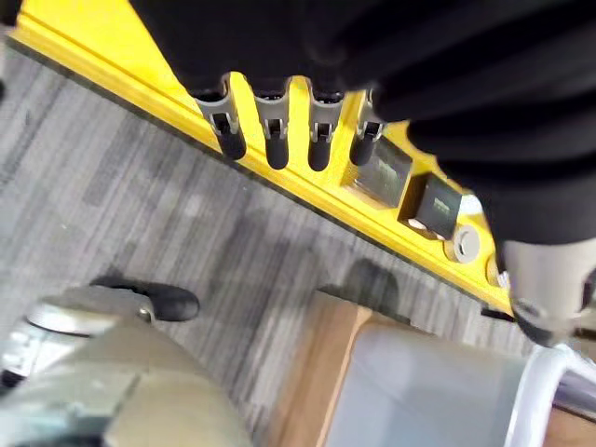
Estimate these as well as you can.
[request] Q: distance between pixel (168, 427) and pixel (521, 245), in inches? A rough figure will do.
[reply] Estimated: 7in.
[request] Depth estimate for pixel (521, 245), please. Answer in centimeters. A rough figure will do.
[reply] Pixel (521, 245) sits about 7cm away.
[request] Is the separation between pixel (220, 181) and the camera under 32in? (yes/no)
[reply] Yes
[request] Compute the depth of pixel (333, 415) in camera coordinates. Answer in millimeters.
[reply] That's 505mm.
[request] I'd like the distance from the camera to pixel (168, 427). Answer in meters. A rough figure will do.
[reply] It's roughly 0.16m from the lens.
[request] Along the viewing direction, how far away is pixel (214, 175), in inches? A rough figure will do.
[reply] About 23in.
